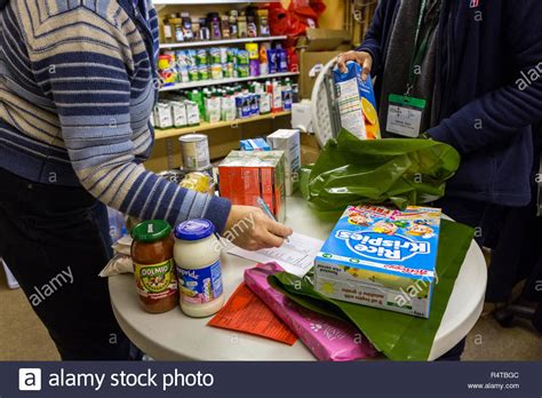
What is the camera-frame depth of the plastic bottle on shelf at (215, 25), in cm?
353.8
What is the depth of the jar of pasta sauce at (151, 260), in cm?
75.4
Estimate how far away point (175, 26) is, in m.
3.357
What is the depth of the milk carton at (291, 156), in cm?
125.4
